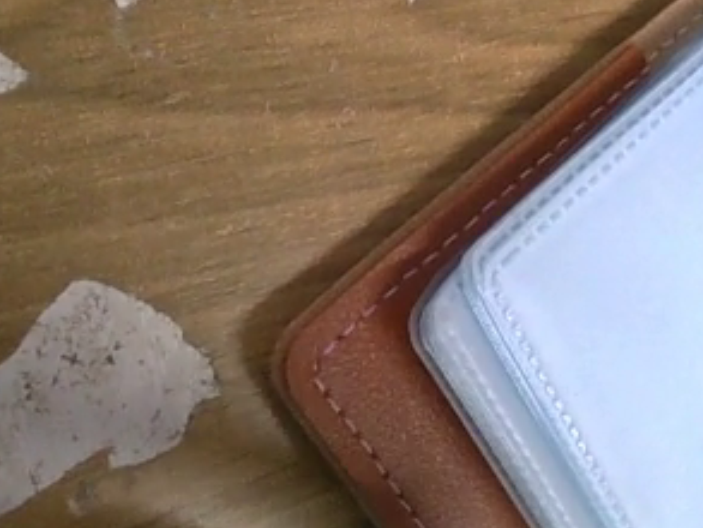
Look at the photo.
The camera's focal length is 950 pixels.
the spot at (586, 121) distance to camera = 4.2 inches
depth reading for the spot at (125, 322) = 3.5 inches
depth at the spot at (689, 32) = 4.5 inches
